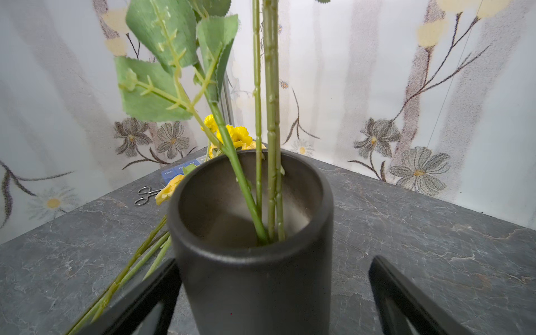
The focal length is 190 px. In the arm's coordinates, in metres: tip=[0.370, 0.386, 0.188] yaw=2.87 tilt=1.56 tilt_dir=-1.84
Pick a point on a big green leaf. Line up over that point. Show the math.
Big green leaf: at (146, 107)
Spot straight below the gripper: below the picture
Offset right in the picture ≈ -0.067 m
Offset up in the picture ≈ 0.046 m
Picture right, in the arm's axes = (cos(yaw), sin(yaw)) = (cos(2.87), sin(2.87)) = (-0.963, 0.268)
Picture up, in the arm's axes = (-sin(yaw), cos(yaw)) = (-0.268, -0.963)
Move = offset right · picture right + offset up · picture up = -0.067 · (-0.963, 0.268) + 0.046 · (-0.268, -0.963) = (0.052, -0.062) m
Goal = tip + move = (0.370, 0.386) + (0.052, -0.062) = (0.422, 0.324) m
Distance to move = √(0.052² + (-0.062)²) = 0.081 m
Lined up before the move (within 0.02 m)? 0.081 ≥ 0.02, so no
